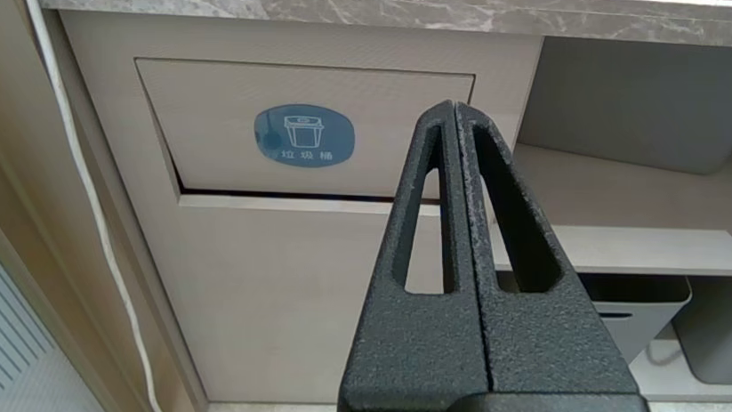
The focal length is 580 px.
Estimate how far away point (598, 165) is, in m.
0.901
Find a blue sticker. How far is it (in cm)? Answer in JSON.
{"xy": [302, 133], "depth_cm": 59.3}
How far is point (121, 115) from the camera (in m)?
0.556
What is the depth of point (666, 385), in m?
1.081
